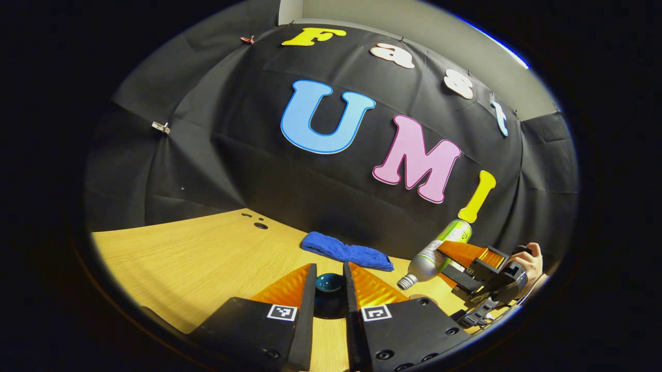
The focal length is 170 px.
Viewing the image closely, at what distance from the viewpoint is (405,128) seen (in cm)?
62.3

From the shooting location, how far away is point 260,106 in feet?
1.961

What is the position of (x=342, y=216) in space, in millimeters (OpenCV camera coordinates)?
(31, 122, 684)

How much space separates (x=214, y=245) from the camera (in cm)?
30.4

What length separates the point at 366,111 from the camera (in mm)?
616

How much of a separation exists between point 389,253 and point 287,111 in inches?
33.79

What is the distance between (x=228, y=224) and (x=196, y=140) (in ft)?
1.415

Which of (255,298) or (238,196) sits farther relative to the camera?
(238,196)

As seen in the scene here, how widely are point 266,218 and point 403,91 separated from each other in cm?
93.3

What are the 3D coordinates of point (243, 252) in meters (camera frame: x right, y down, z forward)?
(-0.224, 0.176, 0.343)

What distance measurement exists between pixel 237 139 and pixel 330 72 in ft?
1.791

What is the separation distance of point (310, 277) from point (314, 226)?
60.0 cm

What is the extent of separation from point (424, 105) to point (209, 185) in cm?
107.1

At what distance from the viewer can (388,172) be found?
25.52 inches

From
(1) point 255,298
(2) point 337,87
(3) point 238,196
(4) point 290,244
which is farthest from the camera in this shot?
(3) point 238,196

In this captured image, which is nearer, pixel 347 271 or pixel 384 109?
pixel 347 271

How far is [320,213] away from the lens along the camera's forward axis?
0.687 meters

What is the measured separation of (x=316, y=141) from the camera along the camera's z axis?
2.063 ft

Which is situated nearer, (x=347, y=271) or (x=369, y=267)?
(x=347, y=271)

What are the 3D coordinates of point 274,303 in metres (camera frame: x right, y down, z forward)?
(-0.034, 0.073, 0.069)

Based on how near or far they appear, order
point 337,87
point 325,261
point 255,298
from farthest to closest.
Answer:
point 337,87 > point 325,261 > point 255,298

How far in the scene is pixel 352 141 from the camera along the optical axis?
0.633 m

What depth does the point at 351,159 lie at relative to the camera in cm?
64.3
